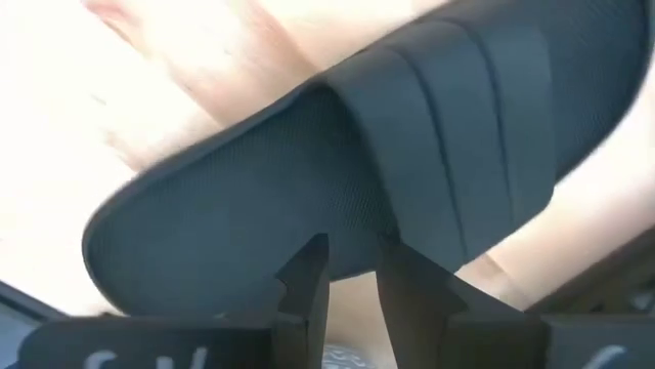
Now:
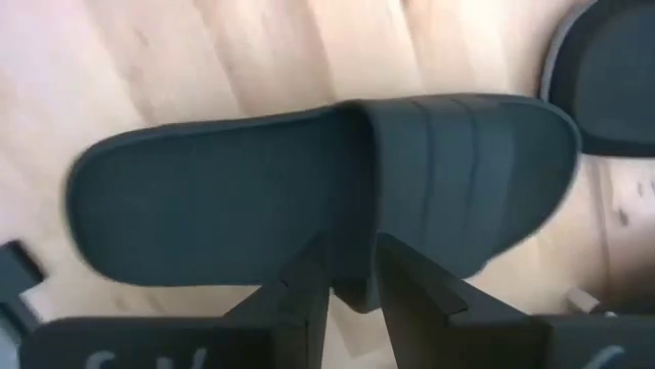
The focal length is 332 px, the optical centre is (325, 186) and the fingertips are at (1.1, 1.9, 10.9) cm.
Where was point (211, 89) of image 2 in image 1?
[183, 117]
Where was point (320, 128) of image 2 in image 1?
[303, 113]
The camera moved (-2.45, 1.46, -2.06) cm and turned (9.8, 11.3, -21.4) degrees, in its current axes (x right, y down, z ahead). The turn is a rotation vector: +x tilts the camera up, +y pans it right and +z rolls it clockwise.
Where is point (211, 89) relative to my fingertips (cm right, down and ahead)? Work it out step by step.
Match in image 1: (183, 117)
Lens distortion: small
Corrected for the turn = (183, 117) rotated by (-9.8, -11.3, 21.4) degrees = (134, 107)
Shift in x = 134 − 211 = -77 px
Pixels from centre = 134 − 325 = -191 px
Depth = (focal length × move right − pixels from centre × move ahead) / shift = (332 × (-2.45) − (-191) × (-2.06)) / (-77) = (-813.4 − 393.46) / (-77) = -1206.86 / (-77) = 15.7 cm
Right of the camera = (x − centre x) × depth / focal length = (211 − 325) × 15.7 / 332 = -5.4 cm
Down from the camera = (y − centre y) × depth / focal length = (89 − 186) × 15.7 / 332 = -4.6 cm
From the fingertips = (right, down, depth) − fingertips = (-5.4, -4.6, 15.7) − (1.1, 1.9, 10.9) = (-6.5, -6.5, 4.8) cm
Between the fingers? no
